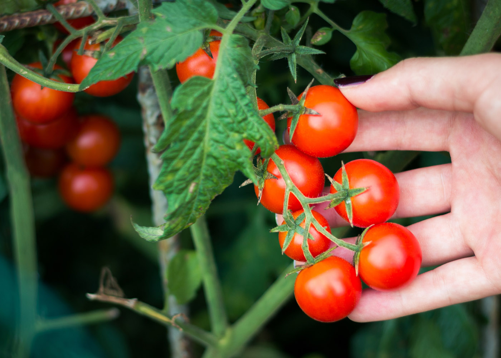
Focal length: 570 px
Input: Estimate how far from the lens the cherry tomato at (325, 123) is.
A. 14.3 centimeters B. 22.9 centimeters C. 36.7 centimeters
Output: B.
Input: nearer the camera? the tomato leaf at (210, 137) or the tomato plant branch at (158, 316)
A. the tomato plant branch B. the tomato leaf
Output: B.
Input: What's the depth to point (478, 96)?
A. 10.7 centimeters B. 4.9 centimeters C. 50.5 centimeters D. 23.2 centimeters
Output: D.
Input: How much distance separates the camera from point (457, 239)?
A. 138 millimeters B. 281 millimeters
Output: B.
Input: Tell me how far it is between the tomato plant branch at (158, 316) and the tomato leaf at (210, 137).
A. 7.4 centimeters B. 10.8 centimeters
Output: B.
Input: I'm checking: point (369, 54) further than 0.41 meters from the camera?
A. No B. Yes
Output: A.
